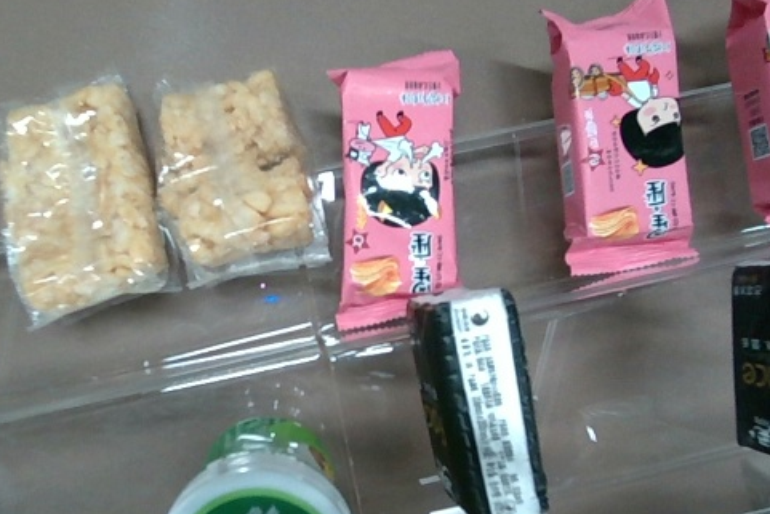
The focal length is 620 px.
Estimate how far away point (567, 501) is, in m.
0.335
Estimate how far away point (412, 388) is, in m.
0.327
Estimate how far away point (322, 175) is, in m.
0.311
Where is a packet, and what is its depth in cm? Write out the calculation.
Position in the image: (615, 61)
Edge pixels: (607, 16), (631, 268)
Size in pixels = sqrt((631 - 607)**2 + (268 - 16)**2) = 253 px
Actual size ~ 11.4 cm
Depth = focal length * actual size / size in pixels = 620 * 11.4 / 253 = 27.9 cm
